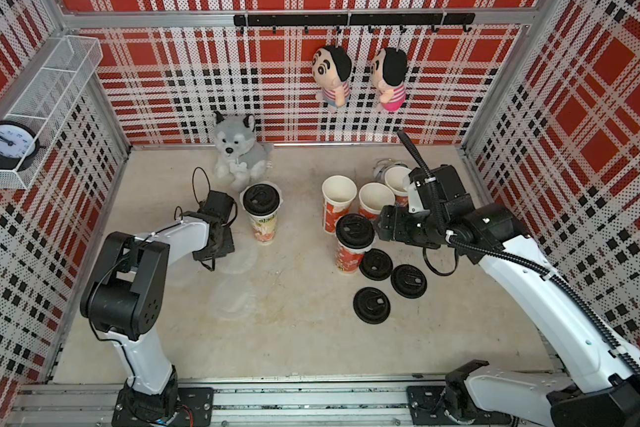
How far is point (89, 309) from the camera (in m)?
0.493
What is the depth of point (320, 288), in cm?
91.5
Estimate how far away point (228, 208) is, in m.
0.837
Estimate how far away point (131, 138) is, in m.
1.260
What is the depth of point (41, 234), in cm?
85.2
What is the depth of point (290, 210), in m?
1.104
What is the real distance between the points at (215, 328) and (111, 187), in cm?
61.7
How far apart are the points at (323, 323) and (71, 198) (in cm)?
73.6
